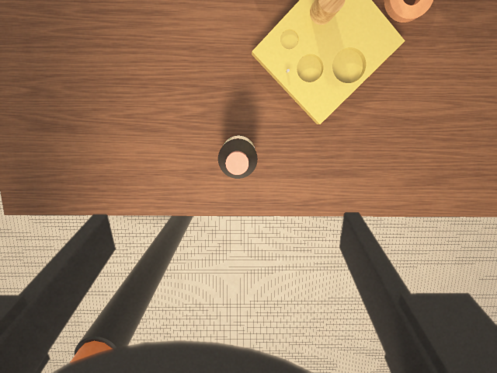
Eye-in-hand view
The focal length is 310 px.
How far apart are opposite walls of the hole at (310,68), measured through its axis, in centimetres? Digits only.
4.3
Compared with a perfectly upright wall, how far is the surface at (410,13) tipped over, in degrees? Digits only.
90
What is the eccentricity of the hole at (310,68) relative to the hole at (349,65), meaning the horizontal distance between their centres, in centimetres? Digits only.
6.3
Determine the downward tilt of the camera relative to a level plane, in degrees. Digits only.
77
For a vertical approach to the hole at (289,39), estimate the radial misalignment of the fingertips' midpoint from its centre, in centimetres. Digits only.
18.1
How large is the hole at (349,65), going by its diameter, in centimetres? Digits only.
5.4
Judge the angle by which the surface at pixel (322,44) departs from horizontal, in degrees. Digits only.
0
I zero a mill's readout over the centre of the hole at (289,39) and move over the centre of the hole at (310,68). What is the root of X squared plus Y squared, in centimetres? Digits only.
5.5
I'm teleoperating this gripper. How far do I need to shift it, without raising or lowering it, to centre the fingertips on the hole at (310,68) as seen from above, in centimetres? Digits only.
16.5
